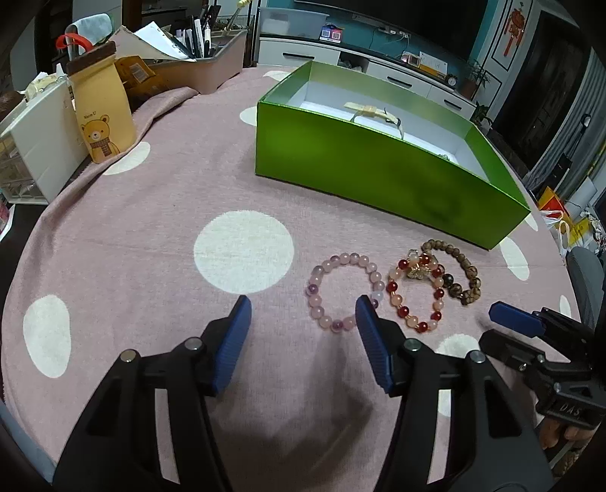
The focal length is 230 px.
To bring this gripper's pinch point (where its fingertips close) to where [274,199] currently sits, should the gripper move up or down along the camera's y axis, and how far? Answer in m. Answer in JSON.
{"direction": "up", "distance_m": 0.069}

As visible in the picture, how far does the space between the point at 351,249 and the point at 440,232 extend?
107 mm

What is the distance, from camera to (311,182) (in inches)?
7.91

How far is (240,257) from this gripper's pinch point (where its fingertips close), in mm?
56

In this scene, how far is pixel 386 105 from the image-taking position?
0.961ft

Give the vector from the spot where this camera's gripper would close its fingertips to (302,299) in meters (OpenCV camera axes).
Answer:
(0.000, 0.004, 0.017)

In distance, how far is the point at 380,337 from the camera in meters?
0.085

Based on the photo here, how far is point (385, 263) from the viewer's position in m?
0.175

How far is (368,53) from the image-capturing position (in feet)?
4.296

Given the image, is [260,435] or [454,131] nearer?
[260,435]

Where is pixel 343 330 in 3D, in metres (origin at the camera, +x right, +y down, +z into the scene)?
(0.026, 0.058, 0.140)

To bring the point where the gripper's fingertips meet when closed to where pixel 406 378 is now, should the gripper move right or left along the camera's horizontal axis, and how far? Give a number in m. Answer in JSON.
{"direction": "right", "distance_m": 0.035}

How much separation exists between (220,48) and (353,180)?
350mm

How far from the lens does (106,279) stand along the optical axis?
0.409 feet

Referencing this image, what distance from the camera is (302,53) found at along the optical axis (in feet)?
4.282

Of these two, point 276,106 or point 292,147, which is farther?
point 292,147

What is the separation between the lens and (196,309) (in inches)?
5.15

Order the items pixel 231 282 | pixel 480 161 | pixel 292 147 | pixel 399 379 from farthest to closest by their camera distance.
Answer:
pixel 480 161
pixel 292 147
pixel 231 282
pixel 399 379

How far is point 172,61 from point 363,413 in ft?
1.499

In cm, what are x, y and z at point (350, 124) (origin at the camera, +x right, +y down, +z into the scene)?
(3.4, -8.1, 14.8)

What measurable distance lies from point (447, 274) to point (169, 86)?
463 millimetres

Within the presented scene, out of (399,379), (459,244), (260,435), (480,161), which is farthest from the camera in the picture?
(480,161)

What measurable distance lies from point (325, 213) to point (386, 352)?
135 mm

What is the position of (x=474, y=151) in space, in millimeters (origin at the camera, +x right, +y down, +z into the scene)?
(259, -133, 262)

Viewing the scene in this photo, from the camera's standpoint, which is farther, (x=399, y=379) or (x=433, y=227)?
(x=433, y=227)

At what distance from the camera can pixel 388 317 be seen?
149 mm

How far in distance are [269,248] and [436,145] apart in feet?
1.094
